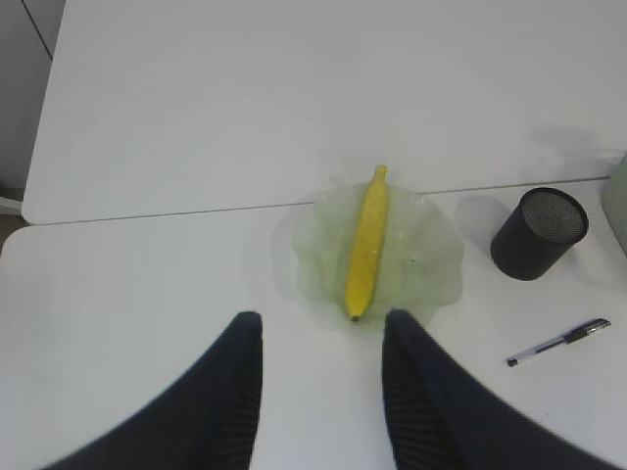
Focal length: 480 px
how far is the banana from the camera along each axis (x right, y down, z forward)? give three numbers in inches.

(3.1, -0.3, 24.9)

